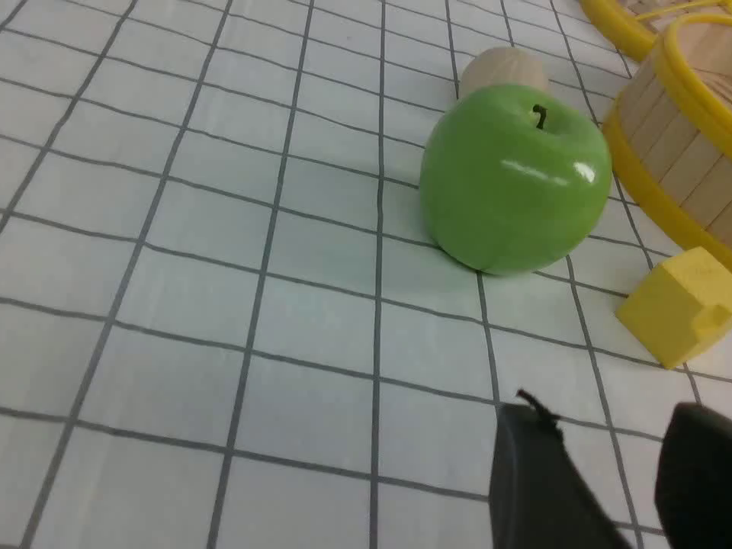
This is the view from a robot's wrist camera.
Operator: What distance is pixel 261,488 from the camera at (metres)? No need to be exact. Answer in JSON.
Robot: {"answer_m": 0.21}
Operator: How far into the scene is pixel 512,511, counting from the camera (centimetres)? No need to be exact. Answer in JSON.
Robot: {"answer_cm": 10}
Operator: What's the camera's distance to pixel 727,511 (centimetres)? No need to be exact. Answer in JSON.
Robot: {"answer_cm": 10}
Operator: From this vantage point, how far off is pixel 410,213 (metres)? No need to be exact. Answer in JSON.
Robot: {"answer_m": 0.33}
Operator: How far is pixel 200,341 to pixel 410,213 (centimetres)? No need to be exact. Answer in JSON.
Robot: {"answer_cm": 13}
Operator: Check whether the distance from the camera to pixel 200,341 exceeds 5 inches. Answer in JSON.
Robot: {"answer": true}
